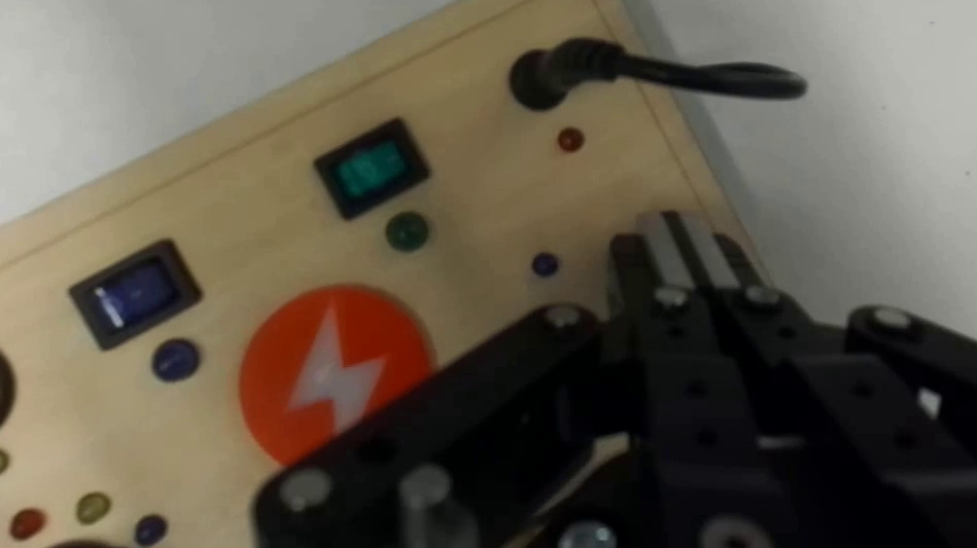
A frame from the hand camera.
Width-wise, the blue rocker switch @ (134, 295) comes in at 1.4 cm.
